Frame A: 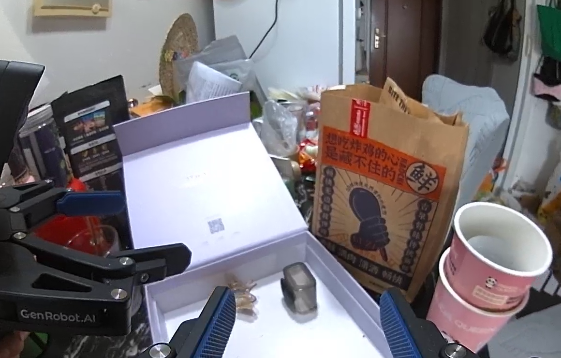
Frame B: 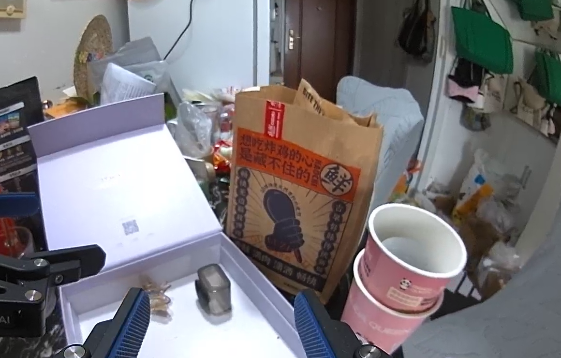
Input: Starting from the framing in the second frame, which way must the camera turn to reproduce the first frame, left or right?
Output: left
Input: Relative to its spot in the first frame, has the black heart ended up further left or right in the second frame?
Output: left
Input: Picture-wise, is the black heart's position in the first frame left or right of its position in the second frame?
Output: right
